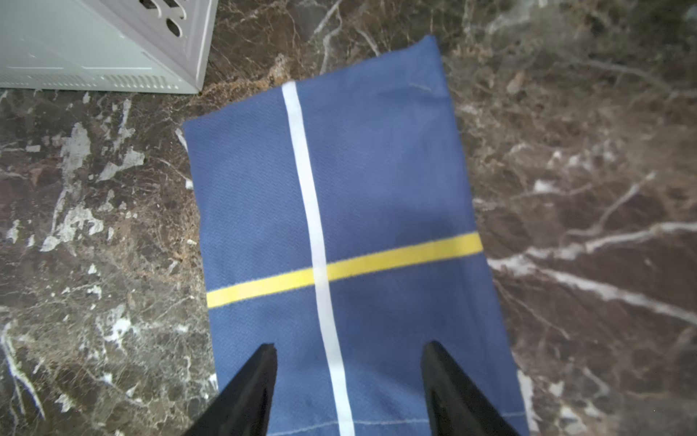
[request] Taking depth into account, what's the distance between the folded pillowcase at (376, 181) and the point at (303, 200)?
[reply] around 4.5 cm
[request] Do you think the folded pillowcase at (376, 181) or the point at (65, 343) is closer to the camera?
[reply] the folded pillowcase at (376, 181)
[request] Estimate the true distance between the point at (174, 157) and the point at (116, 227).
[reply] around 7.0 cm
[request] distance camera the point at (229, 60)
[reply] around 17.9 cm
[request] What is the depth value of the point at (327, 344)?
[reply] around 13.6 cm
